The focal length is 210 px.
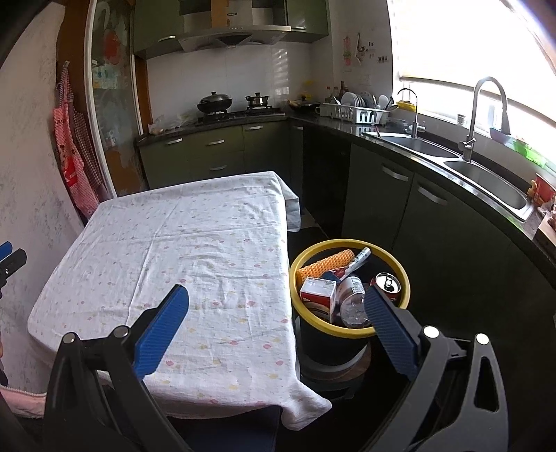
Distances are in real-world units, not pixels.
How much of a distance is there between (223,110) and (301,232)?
1.23 m

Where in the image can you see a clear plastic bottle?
[352,303]

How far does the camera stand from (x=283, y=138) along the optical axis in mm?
1653

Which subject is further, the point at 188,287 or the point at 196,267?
the point at 196,267

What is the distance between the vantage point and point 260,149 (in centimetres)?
166.2

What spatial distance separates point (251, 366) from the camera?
0.678 ft

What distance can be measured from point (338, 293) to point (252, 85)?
2.10m

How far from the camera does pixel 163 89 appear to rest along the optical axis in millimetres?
1554

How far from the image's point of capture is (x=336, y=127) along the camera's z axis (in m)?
1.04

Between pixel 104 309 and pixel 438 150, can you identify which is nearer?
pixel 104 309

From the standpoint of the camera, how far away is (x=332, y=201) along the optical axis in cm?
123.5

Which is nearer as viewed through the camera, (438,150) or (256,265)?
(256,265)

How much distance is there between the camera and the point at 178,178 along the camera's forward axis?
1.62 metres

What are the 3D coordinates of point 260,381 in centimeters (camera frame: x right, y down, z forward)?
(-1.6, 17.0, 19.1)

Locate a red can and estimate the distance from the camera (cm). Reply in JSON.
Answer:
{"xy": [387, 282], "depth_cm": 34.6}

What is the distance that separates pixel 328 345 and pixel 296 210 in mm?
453

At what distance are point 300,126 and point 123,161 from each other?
1.29 metres

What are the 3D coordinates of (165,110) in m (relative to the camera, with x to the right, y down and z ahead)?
(-1.085, -1.156, 1.672)

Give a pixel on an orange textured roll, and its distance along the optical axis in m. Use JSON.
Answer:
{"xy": [326, 263], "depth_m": 0.405}

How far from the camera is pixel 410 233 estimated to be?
2.121ft

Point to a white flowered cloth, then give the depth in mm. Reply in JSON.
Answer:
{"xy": [180, 250], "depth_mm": 381}

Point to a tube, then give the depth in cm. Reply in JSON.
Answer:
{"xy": [358, 259], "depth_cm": 40.5}

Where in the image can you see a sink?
[486, 174]
